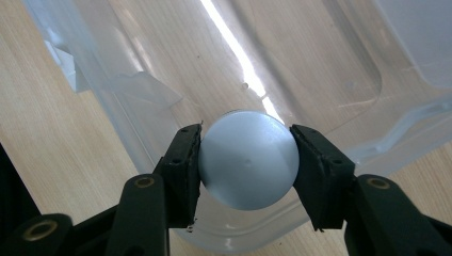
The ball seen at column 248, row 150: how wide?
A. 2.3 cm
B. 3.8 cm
B. 3.8 cm
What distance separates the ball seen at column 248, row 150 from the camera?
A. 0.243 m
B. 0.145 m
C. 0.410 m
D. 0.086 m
D. 0.086 m
